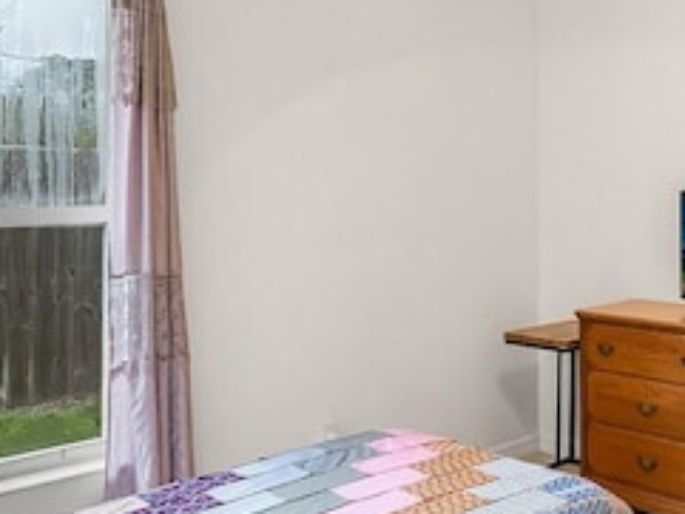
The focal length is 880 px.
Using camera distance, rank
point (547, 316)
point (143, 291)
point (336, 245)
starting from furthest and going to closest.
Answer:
point (547, 316), point (336, 245), point (143, 291)

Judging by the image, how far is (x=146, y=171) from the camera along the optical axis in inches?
128

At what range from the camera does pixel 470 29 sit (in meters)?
4.26

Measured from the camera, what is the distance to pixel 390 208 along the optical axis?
404 centimetres

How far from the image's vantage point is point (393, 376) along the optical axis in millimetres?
4091

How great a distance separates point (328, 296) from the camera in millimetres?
3874

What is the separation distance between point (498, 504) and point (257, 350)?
1.65 metres

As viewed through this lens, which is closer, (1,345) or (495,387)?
(1,345)

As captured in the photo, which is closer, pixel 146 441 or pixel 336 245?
pixel 146 441

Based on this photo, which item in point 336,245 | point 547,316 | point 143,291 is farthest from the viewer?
point 547,316

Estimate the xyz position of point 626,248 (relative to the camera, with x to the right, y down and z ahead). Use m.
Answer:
(1.41, -0.04, 4.17)

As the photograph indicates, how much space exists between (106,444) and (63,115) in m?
1.16

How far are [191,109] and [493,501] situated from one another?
1945 millimetres

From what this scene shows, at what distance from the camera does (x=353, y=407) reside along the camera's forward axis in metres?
3.96

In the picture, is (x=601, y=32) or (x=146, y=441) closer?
(x=146, y=441)

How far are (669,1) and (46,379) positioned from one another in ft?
9.96

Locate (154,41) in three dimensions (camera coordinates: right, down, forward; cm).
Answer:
(-63, -77, 325)

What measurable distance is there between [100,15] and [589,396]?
247cm

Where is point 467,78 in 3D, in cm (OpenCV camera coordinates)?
(63, -89, 427)

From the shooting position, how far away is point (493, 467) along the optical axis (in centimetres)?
248

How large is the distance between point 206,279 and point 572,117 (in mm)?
2053

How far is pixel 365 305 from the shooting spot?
3984 millimetres

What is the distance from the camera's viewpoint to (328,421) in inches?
153
